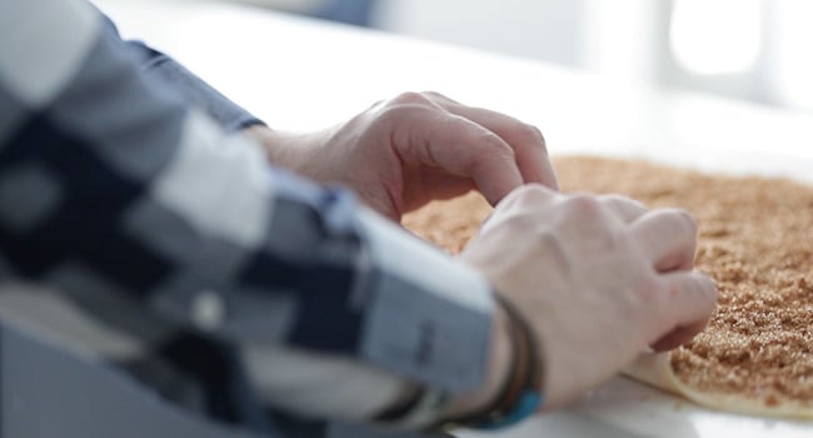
Width of the shirt cuff at (423, 309) please.
Around 7.4 cm

Compute the depth of the shirt cuff at (423, 309) in camera coordinates.
Around 107.7 cm

